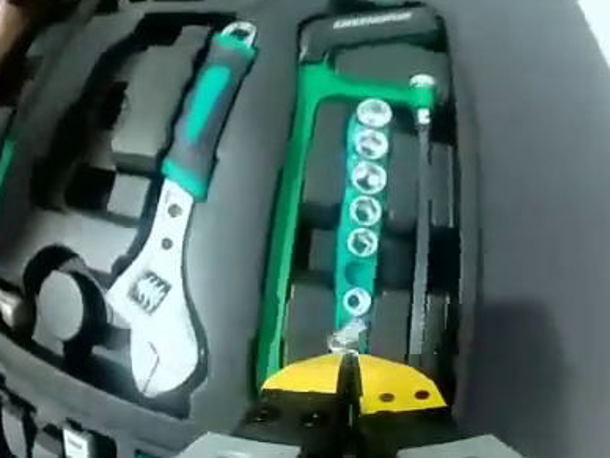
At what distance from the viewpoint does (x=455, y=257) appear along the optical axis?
0.142m

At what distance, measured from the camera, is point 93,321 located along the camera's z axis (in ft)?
0.444

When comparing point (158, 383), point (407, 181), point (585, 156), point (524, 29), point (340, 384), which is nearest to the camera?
point (340, 384)

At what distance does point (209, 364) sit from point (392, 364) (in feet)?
0.247

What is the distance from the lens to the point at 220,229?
14.2 centimetres

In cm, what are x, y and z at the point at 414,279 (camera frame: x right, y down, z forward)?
(4.8, 2.3, 14.2)

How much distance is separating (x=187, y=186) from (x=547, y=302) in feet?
0.705

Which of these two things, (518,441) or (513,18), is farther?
(513,18)

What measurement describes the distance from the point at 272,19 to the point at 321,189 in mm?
114

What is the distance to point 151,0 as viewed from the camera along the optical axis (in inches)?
7.30

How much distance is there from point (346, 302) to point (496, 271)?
0.098 metres

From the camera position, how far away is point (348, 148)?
15.7cm

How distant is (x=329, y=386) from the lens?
89mm

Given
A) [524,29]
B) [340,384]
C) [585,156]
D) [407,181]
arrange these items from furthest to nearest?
[524,29]
[585,156]
[407,181]
[340,384]

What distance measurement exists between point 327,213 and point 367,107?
0.057 meters

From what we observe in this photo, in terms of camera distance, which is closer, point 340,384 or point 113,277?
point 340,384

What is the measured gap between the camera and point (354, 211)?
145mm

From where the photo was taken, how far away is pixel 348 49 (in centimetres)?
17.3

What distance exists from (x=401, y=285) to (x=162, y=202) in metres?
0.115

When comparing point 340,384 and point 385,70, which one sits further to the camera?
point 385,70

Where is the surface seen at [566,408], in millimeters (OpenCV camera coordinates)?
(161, 124, 142)

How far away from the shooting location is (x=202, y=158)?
0.149 meters

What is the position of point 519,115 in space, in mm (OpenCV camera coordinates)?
(159, -84, 201)
